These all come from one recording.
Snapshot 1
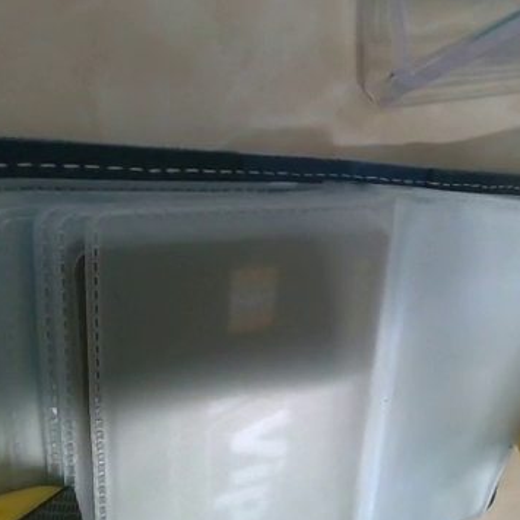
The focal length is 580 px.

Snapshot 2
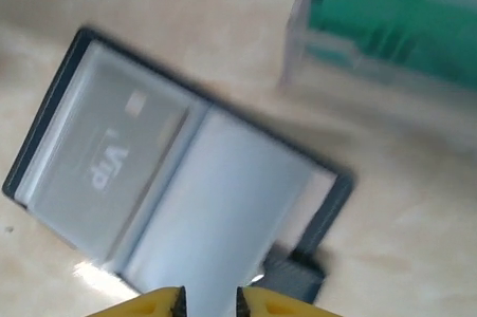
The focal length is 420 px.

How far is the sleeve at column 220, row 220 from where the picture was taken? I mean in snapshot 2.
18.9 cm

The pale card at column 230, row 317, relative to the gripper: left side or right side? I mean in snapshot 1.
Left

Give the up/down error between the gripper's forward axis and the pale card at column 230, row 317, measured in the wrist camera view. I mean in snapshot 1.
Up 2.9 cm

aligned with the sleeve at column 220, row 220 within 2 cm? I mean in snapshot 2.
No

